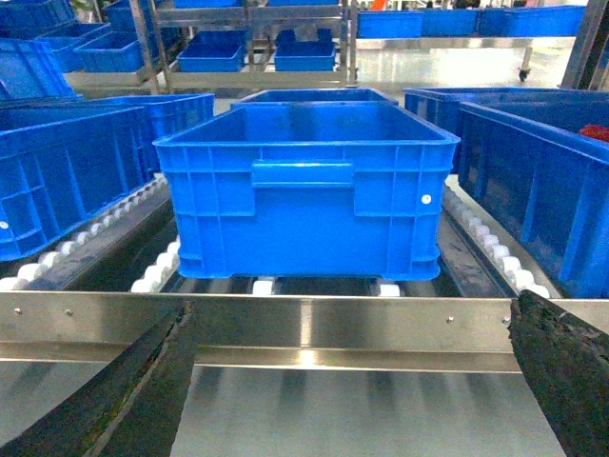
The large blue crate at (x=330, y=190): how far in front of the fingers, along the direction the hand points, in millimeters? 293 millimeters.
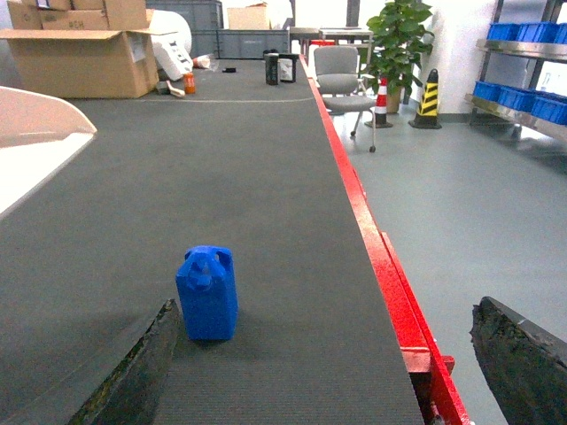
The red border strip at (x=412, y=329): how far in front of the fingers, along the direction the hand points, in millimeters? 194 millimeters.
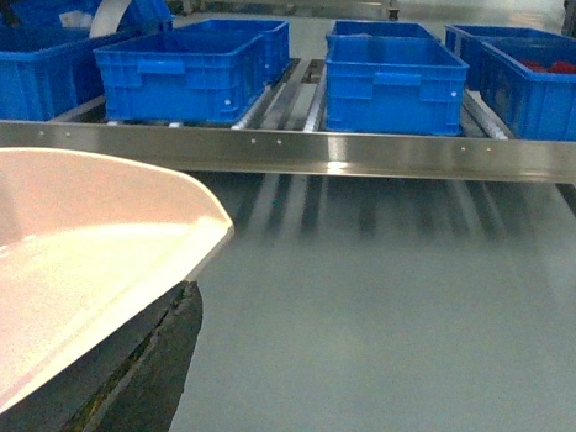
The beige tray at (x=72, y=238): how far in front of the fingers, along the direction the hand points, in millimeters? 152 millimeters.
